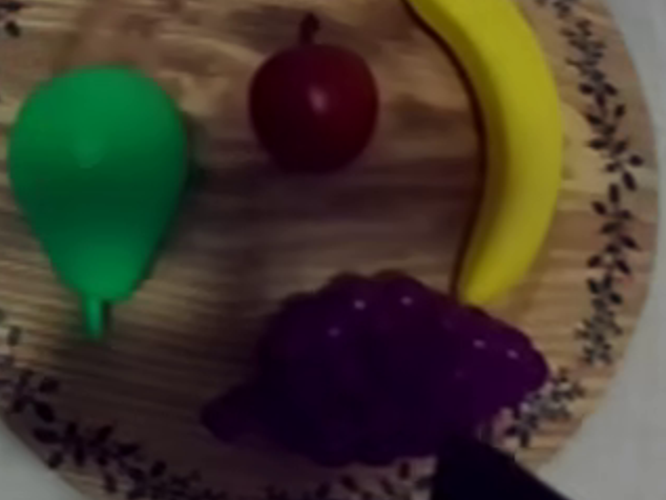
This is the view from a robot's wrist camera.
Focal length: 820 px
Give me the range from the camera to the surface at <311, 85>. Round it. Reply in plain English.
The z-distance from the camera to the surface at <311, 85> is 11 in.

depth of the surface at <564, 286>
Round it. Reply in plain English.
The surface at <564, 286> has a depth from the camera of 13 in.

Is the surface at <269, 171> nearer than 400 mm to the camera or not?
Yes

